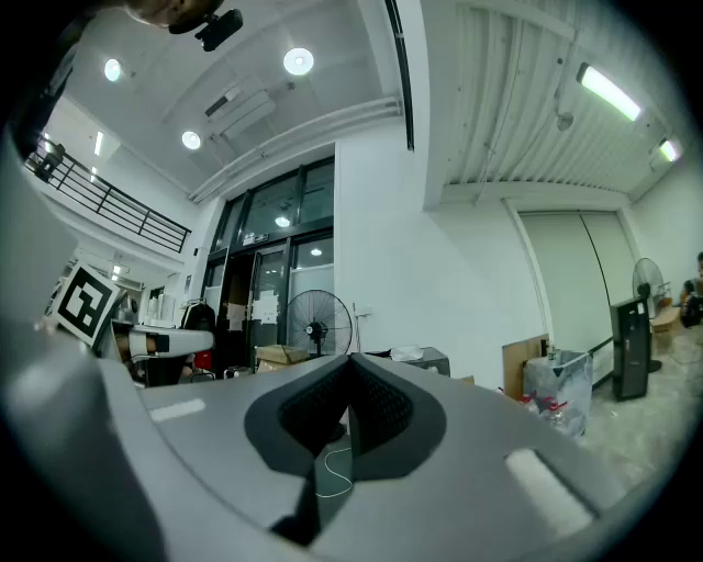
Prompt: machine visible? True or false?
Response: True

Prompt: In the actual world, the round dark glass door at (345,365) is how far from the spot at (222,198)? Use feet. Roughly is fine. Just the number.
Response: No round dark glass door visible

